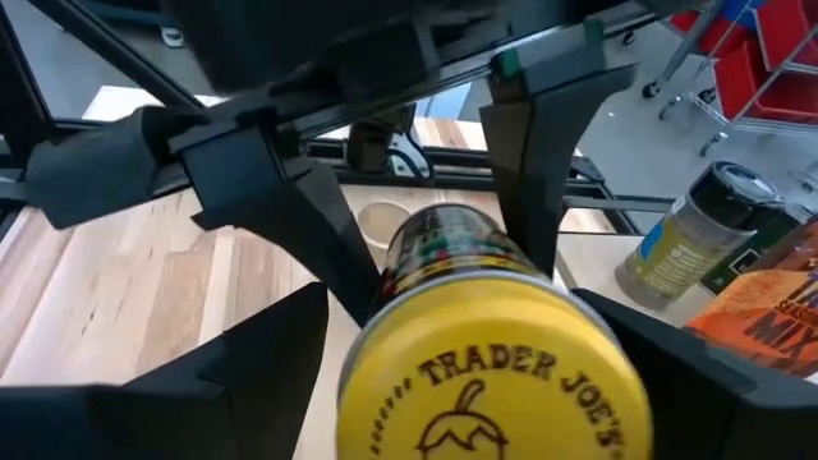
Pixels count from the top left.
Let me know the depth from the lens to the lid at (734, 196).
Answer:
roughly 239 mm
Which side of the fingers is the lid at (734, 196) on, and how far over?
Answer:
right 177 mm
